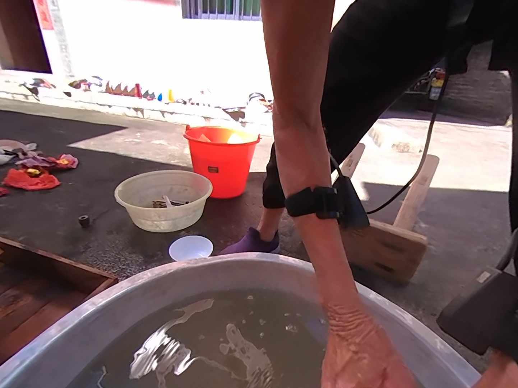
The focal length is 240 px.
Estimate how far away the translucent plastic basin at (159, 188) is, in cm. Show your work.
Edge pixels: (113, 195), (212, 190)
True size ~ 37.7 cm
Size in the image = sqrt((212 - 113)**2 + (195 - 190)**2) = 99 px
Depth = focal length * true size / size in the image = 240 * 37.7 / 99 = 91.4 cm
